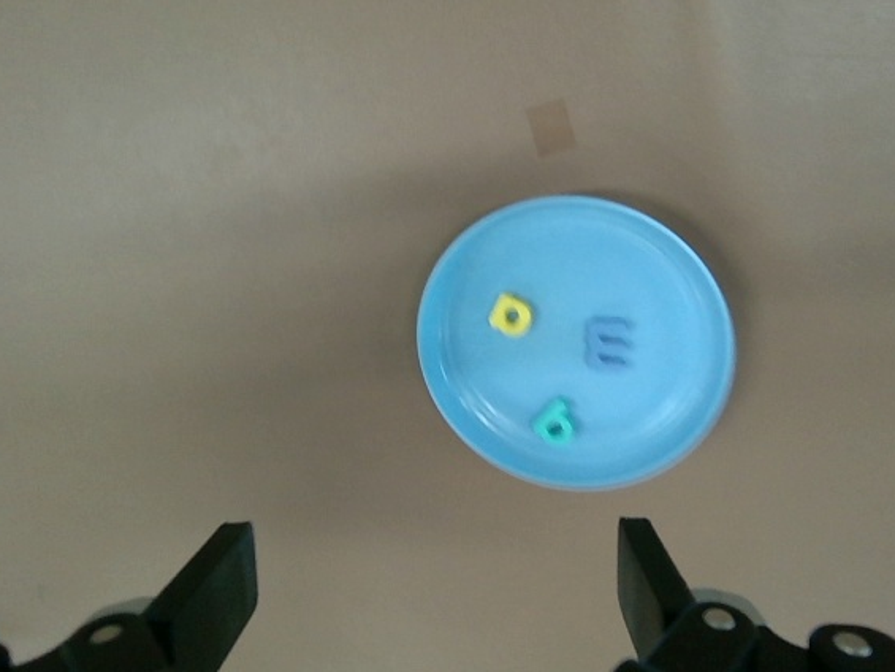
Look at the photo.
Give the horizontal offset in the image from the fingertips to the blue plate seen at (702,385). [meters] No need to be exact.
right 0.15
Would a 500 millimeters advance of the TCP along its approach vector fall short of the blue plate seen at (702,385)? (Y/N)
N
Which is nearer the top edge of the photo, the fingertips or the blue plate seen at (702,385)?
the blue plate seen at (702,385)
